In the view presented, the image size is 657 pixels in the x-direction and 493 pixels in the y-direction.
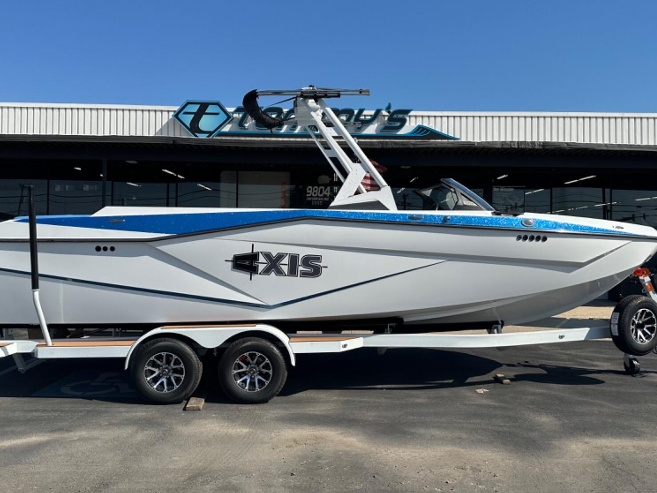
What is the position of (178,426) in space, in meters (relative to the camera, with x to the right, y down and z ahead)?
(-1.32, 1.58, 5.24)

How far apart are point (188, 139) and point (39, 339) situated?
6.55 metres

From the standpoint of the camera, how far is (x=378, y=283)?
239 inches

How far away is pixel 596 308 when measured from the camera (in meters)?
12.9

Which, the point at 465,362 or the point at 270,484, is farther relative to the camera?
the point at 465,362

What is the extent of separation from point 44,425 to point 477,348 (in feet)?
14.6

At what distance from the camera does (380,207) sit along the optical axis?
6237mm

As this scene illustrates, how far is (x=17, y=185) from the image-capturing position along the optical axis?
49.8 ft

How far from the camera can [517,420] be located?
17.6 ft

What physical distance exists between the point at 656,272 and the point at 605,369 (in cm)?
137

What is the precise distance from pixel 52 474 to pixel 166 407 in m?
1.66

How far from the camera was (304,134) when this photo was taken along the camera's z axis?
14.0 metres

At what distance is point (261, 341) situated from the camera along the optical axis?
5806 millimetres

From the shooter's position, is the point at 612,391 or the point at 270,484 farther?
the point at 612,391

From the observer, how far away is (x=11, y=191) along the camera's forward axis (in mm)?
15145

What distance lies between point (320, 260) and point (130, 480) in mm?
2687

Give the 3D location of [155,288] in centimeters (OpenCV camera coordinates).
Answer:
(-178, 43, 605)

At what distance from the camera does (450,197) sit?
636cm

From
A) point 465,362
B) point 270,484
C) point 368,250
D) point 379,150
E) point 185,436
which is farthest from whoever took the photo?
point 379,150

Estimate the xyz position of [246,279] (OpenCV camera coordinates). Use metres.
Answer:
(-0.83, 0.33, 6.00)

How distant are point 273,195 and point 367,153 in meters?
3.37

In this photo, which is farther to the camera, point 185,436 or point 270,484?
point 185,436

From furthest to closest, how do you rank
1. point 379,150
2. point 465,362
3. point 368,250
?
point 379,150 > point 465,362 > point 368,250
